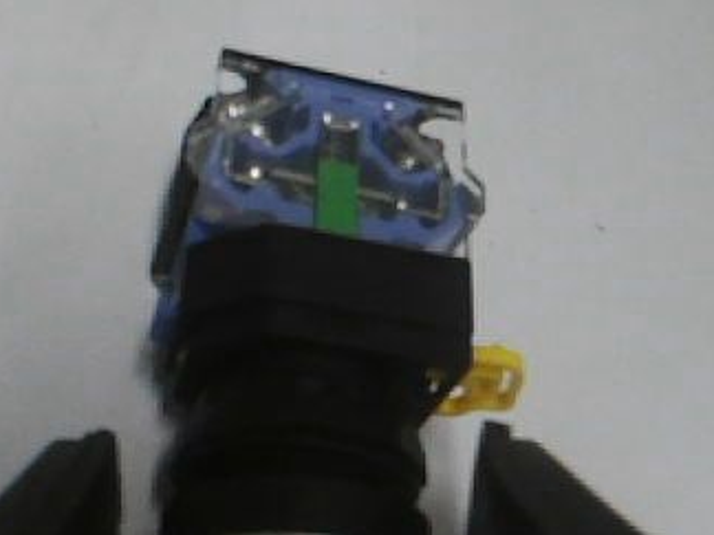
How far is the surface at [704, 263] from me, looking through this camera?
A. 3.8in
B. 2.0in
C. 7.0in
C

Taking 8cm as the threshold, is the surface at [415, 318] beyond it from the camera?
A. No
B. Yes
B

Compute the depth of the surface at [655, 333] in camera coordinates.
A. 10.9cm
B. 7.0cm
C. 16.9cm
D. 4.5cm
C

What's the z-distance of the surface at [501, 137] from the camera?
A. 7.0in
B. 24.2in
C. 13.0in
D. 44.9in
A

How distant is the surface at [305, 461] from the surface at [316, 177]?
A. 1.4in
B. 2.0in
A

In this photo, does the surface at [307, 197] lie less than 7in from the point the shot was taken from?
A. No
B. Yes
B

